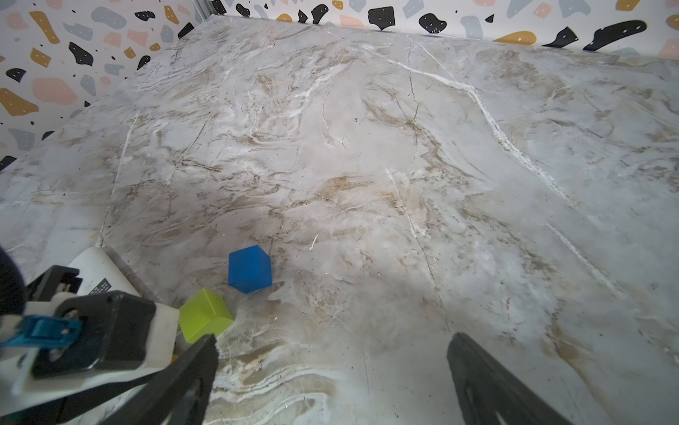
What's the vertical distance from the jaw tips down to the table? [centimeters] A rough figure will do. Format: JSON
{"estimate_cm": 12}

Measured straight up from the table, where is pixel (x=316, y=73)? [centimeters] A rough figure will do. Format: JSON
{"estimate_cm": 0}

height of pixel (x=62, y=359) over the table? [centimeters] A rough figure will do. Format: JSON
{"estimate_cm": 12}

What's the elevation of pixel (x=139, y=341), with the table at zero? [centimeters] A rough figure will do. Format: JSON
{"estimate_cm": 11}

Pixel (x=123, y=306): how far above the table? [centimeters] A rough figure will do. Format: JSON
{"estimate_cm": 12}

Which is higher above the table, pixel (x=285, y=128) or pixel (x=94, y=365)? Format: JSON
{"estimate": "pixel (x=94, y=365)"}

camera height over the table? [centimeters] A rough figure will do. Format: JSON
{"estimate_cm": 22}

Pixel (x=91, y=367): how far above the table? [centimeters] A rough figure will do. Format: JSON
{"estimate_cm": 12}

